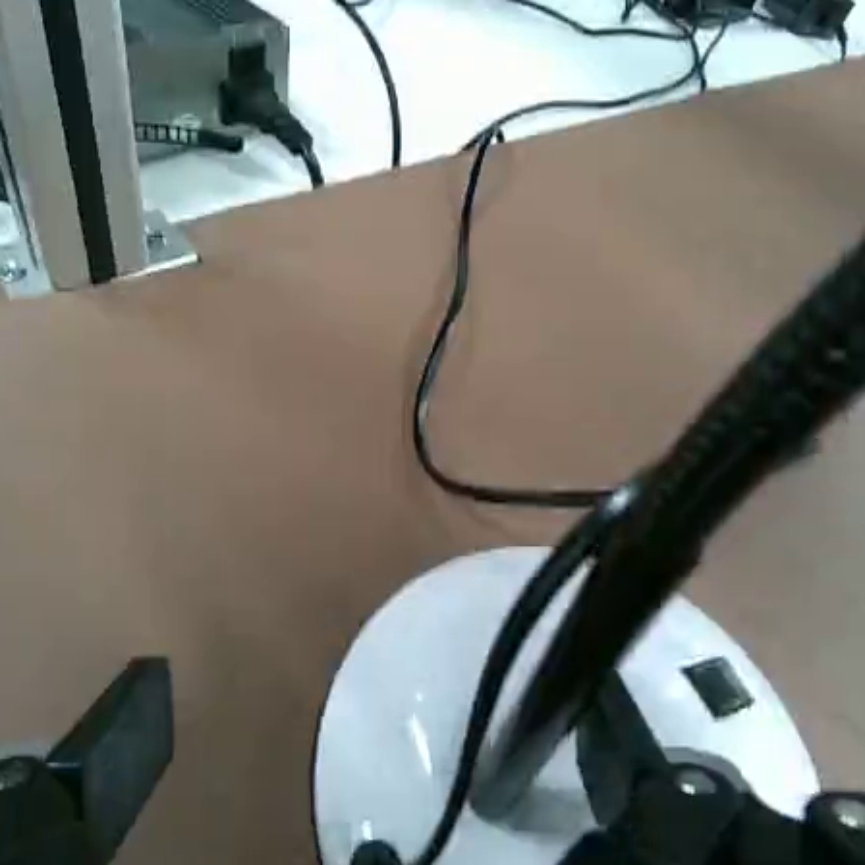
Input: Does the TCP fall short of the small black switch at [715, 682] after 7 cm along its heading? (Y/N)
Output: N
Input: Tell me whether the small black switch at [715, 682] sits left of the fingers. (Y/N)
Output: N
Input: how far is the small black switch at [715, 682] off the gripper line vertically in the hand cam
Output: down by 2.9 cm
